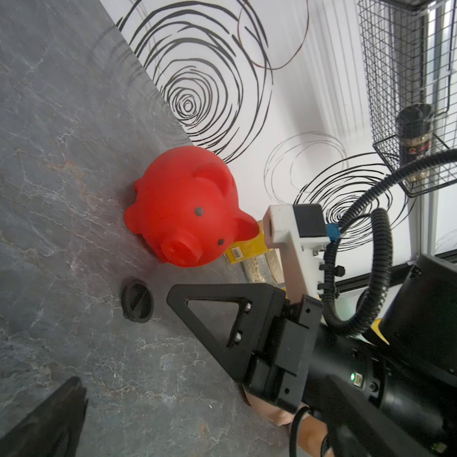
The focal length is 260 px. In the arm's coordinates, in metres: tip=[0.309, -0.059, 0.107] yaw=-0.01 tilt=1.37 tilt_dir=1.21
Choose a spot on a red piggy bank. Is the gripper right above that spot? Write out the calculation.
Red piggy bank: pixel (187, 218)
Spot straight below the gripper: (32, 401)
Offset right in the image ≈ 0.038 m
Offset up in the image ≈ 0.121 m
Image right, in the arm's axes = (cos(yaw), sin(yaw)) = (cos(-0.01), sin(-0.01)) = (1.000, -0.010)
Image up, in the arm's axes = (-sin(yaw), cos(yaw)) = (0.010, 1.000)
Move = offset right × image right + offset up × image up = 0.038 × (1.000, -0.010) + 0.121 × (0.010, 1.000) = (0.039, 0.121) m
Goal = tip + move = (0.309, -0.059) + (0.039, 0.121) = (0.348, 0.062) m
Length of the move = √(0.039² + 0.121²) = 0.127 m
Lined up (within 0.02 m)? 0.127 ≥ 0.02, so no
